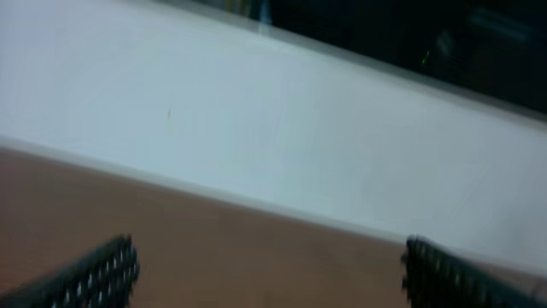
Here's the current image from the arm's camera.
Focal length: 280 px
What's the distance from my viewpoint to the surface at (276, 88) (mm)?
approx. 576 mm
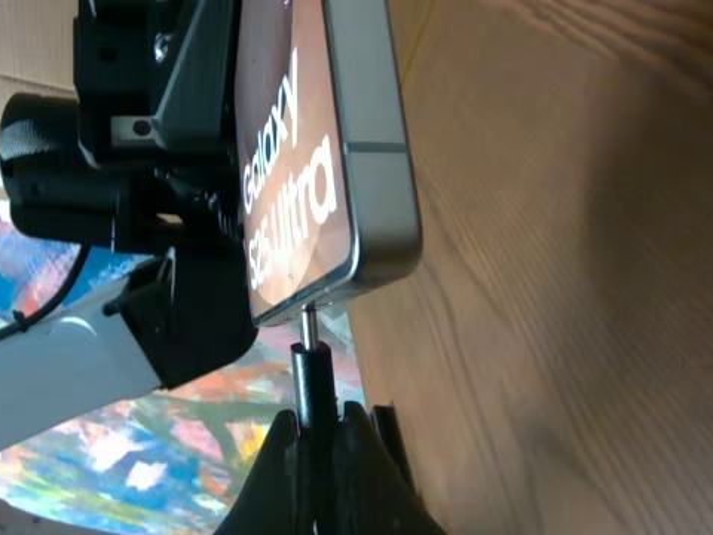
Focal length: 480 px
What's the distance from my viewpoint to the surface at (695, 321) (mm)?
approx. 245 mm
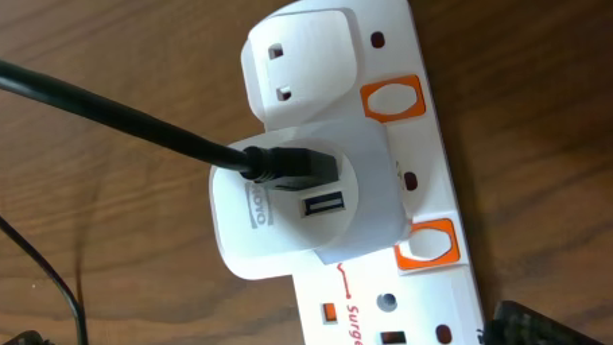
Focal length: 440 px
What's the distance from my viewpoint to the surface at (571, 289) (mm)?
approx. 163 mm
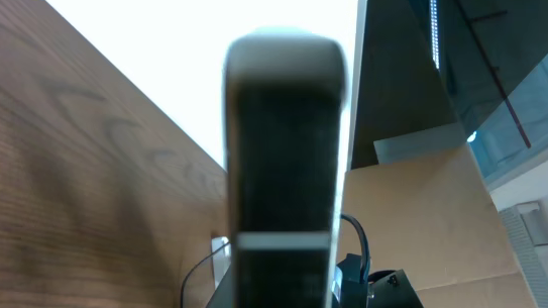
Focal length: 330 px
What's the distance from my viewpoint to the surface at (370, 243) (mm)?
approx. 1054 mm
